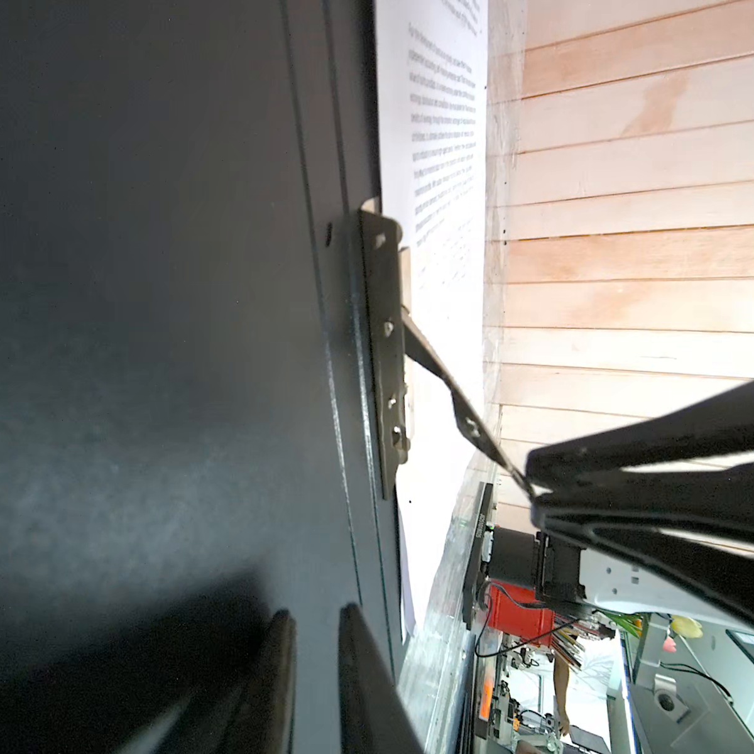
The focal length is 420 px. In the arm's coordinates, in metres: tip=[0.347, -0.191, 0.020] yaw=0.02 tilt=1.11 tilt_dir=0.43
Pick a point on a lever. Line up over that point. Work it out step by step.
Lever: at (461, 403)
Spot straight below the gripper: (280, 619)
Error right in the picture: about 0.062 m
Error up in the picture: about 0.042 m
Picture right, in the arm's axes = (cos(yaw), sin(yaw)) = (cos(0.02), sin(0.02)) = (1.000, 0.020)
Picture up, in the arm's axes = (-sin(yaw), cos(yaw)) = (-0.020, 1.000)
Move = error right * picture right + error up * picture up = 0.062 * (1.000, 0.020) + 0.042 * (-0.020, 1.000) = (0.061, 0.043) m
Goal = tip + move = (0.347, -0.191) + (0.061, 0.043) = (0.408, -0.148) m
Length of the move = sqrt(0.061^2 + 0.043^2) = 0.075 m
Already lined up (within 0.02 m)? 0.075 >= 0.02, so no
